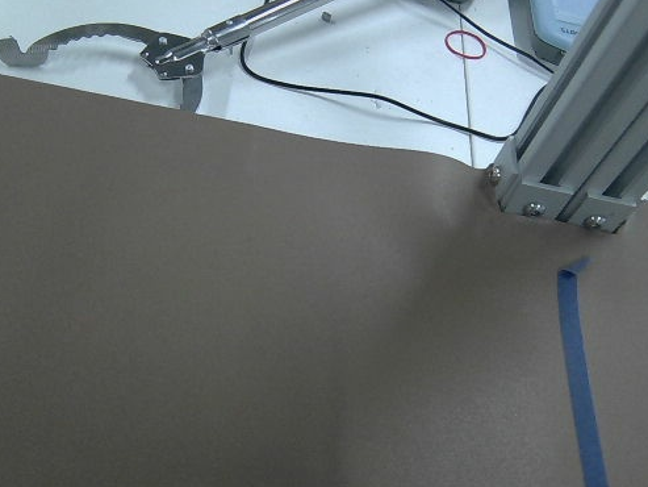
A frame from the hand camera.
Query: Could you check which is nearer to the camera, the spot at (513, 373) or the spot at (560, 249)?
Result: the spot at (513, 373)
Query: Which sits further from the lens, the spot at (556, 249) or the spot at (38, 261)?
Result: the spot at (556, 249)
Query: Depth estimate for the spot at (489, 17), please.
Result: 62 centimeters
